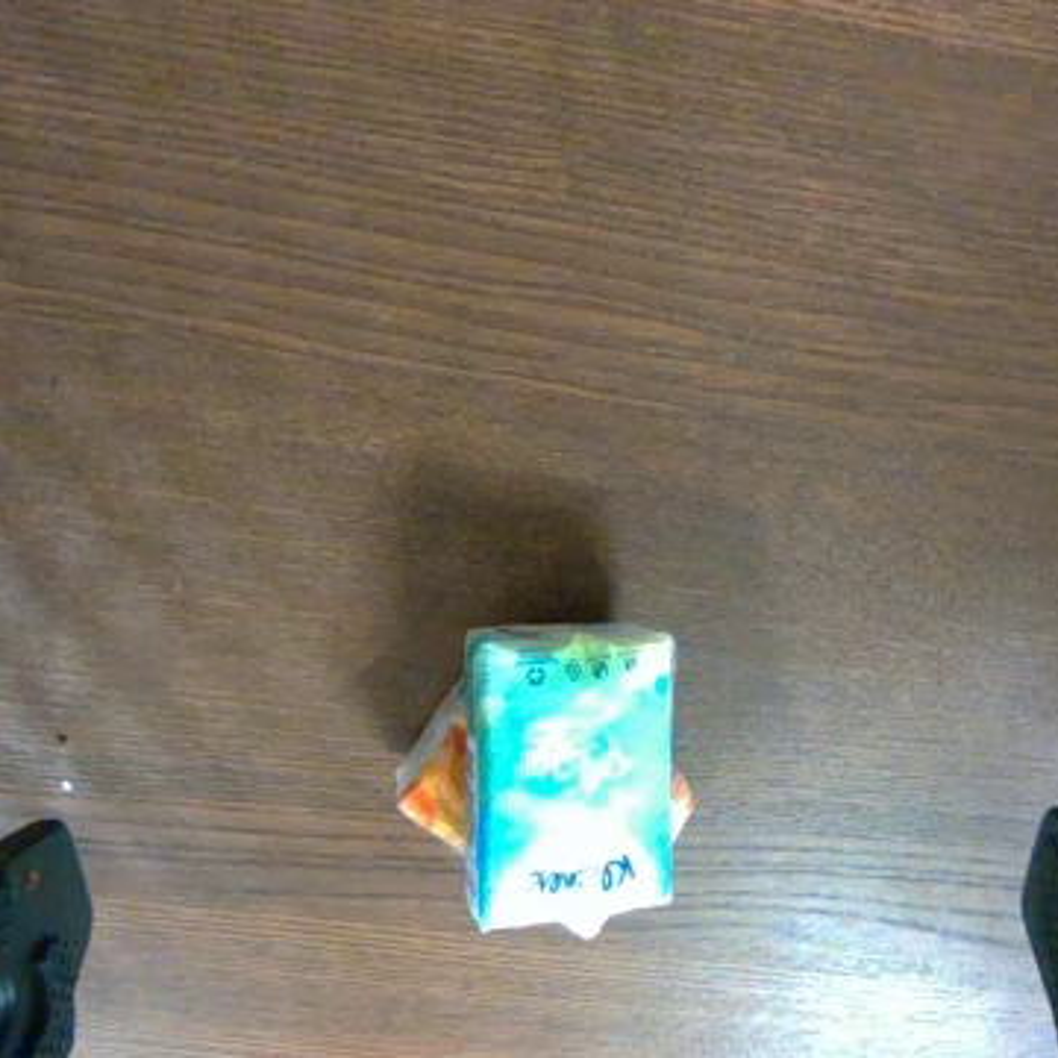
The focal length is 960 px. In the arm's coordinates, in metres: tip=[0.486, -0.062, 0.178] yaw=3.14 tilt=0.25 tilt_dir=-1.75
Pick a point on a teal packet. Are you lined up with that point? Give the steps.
Teal packet: pixel (565, 680)
Going straight down, the gripper lands at: (530, 515)
Offset right in the picture ~ 0.008 m
Offset up in the picture ~ -0.032 m
Picture right, in the arm's axes = (cos(yaw), sin(yaw)) = (cos(3.14), sin(3.14)) = (-1.000, 0.002)
Picture up, in the arm's axes = (-sin(yaw), cos(yaw)) = (-0.002, -1.000)
Move = offset right * picture right + offset up * picture up = 0.008 * (-1.000, 0.002) + (-0.032) * (-0.002, -1.000) = (-0.008, 0.032) m
Target = tip + move = (0.486, -0.062) + (-0.008, 0.032) = (0.478, -0.030) m
Distance to move = sqrt((-0.008)**2 + 0.032**2) = 0.033 m
Lined up (within 0.02 m)? 0.033 >= 0.02, so no
